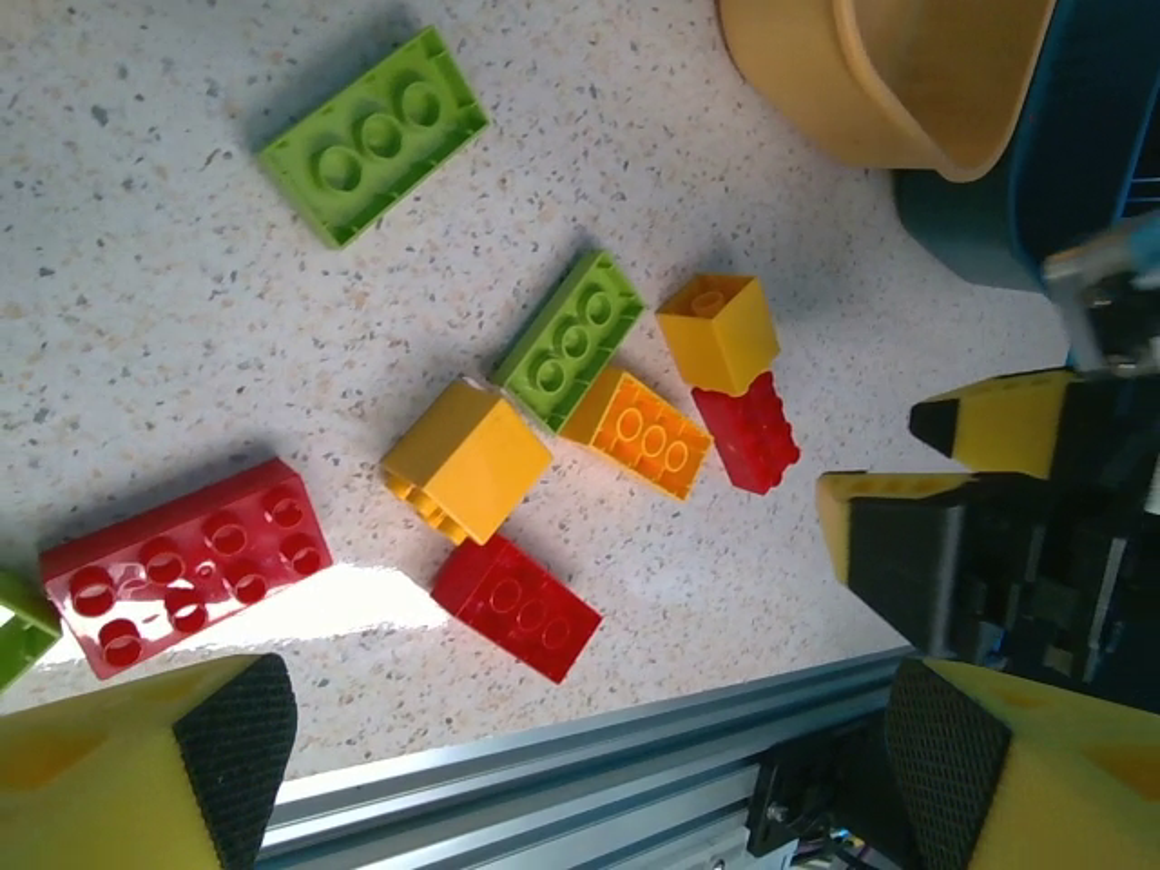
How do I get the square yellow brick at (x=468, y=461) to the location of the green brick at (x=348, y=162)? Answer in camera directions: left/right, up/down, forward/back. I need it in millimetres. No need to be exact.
31 left, 85 up, 20 back
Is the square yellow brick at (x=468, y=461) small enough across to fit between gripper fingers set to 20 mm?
No
